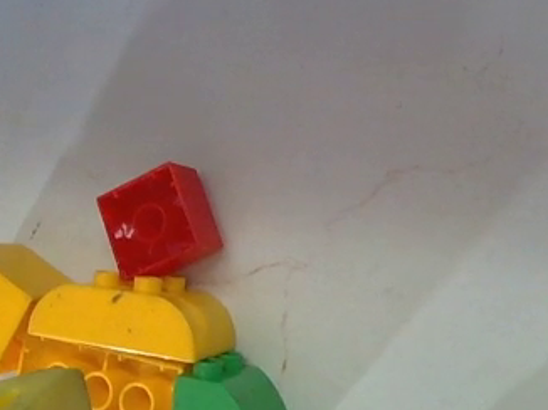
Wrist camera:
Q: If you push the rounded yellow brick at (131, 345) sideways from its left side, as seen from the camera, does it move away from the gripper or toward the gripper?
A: Toward the gripper
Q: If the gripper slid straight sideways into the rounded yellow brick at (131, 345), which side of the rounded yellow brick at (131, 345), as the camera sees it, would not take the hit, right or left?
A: Left
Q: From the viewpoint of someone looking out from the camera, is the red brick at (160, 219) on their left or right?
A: Left
